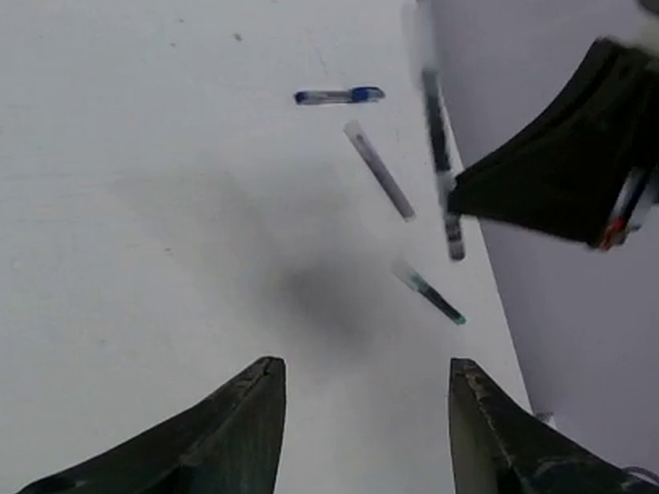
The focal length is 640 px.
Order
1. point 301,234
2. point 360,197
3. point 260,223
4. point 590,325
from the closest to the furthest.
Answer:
point 260,223, point 301,234, point 360,197, point 590,325

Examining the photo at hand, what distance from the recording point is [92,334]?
0.316 m

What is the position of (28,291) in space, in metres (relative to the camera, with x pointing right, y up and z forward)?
(-0.134, -0.021, 0.295)

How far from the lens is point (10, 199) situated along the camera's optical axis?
11.86 inches

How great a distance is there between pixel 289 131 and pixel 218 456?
42.3 centimetres

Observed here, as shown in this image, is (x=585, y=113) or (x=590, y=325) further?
(x=590, y=325)

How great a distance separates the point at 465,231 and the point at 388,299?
24.3 centimetres

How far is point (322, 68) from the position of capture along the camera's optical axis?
1.857 ft

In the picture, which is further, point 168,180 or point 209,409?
point 168,180

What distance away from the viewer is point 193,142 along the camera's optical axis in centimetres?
40.9

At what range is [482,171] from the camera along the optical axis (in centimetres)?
34.0

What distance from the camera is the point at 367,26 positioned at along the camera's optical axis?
0.661 m

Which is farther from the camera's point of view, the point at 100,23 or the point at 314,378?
the point at 314,378

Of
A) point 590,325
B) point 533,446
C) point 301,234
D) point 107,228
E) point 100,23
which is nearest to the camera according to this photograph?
point 533,446

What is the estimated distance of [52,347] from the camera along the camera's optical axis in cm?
29.7

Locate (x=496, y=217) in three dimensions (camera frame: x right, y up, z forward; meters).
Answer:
(0.092, 0.016, 0.345)

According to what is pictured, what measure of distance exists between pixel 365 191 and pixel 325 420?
0.221 metres

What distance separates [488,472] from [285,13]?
0.506 m

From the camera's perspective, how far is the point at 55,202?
0.319m

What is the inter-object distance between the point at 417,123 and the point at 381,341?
0.939 feet

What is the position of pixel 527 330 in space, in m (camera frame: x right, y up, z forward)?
(0.276, -0.116, 0.858)

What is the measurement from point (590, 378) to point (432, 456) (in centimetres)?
37.7

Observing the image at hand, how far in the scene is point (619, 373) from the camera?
0.807 m
